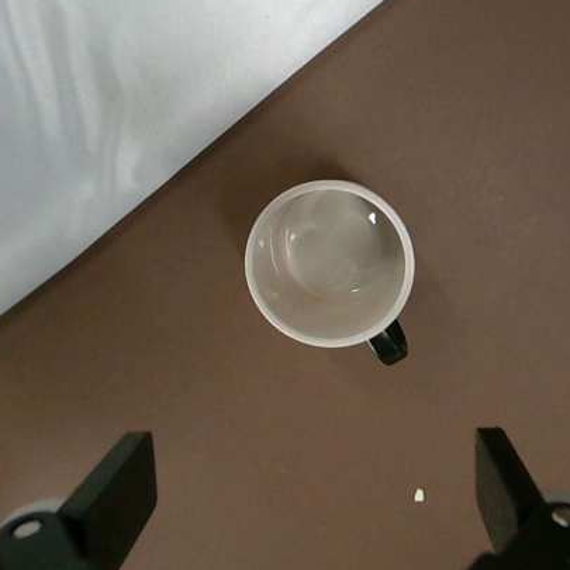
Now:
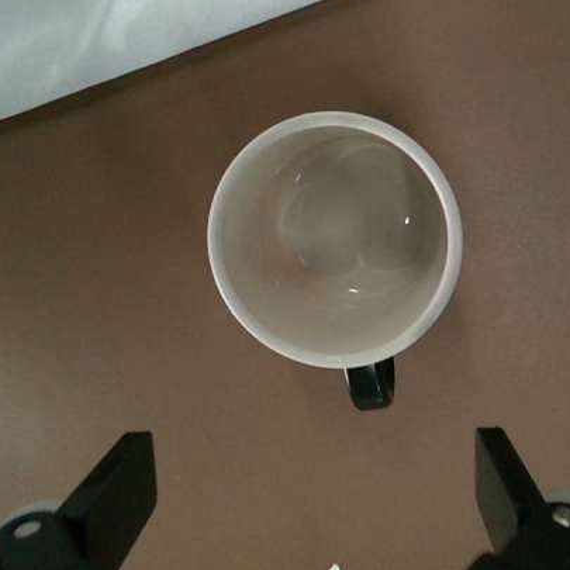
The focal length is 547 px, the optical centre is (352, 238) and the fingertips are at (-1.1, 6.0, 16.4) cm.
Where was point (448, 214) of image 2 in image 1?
[393, 221]
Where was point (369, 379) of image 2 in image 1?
[386, 341]
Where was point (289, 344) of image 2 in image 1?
[323, 338]
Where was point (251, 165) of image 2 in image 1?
[260, 234]
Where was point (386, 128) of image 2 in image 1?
[334, 183]
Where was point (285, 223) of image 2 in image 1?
[292, 264]
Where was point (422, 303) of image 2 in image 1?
[400, 281]
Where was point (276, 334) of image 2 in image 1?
[313, 335]
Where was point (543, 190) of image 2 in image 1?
[458, 172]
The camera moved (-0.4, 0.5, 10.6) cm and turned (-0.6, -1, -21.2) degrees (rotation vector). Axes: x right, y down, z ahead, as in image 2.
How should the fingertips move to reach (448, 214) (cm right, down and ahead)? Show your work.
Match in image 1: (393, 221)
Lens distortion: small
Without the rotation = (393, 221) rotated by (0.6, 1, 21.2) degrees = (407, 233)
Disparity in x = 407 - 448 = -41 px
Pixels from centre = 407 - 352 = 55 px
Depth = (focal length * move right - pixels from centre * move ahead) / disparity = (547 * (-0.4) - 55 * 10.6) / (-41) = (-218.8 - 583) / (-41) = -801.8 / (-41) = 19.6 cm
Right of the camera = (x - centre x) * depth / focal length = (448 - 352) * 19.6 / 547 = 3.4 cm
Down from the camera = (y - centre y) * depth / focal length = (214 - 238) * 19.6 / 547 = -0.9 cm
From the fingertips = (right, down, depth) - fingertips = (3.4, -0.9, 19.6) - (-1.1, 6.0, 16.4) = (4.5, -6.9, 3.2) cm
Would closing now pinch that exact spot? no
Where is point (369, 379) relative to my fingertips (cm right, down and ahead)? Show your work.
Match in image 1: (386, 341)
Lens distortion: small
Without the rotation = (386, 341) rotated by (0.6, 1, 21.2) degrees = (357, 342)
Disparity in y = 342 - 379 = -37 px
Pixels from centre = 342 - 238 = 104 px
Depth = (focal length * move down - pixels from centre * move ahead) / disparity = (547 * 0.5 - 104 * 10.6) / (-37) = (273.5 - 1102.4) / (-37) = -828.9 / (-37) = 22.4 cm
Right of the camera = (x - centre x) * depth / focal length = (369 - 352) * 22.4 / 547 = 0.7 cm
Down from the camera = (y - centre y) * depth / focal length = (379 - 238) * 22.4 / 547 = 5.8 cm
From the fingertips = (right, down, depth) - fingertips = (0.7, 5.8, 22.4) - (-1.1, 6.0, 16.4) = (1.8, -0.2, 6.0) cm
Would closing now pinch that exact spot? no
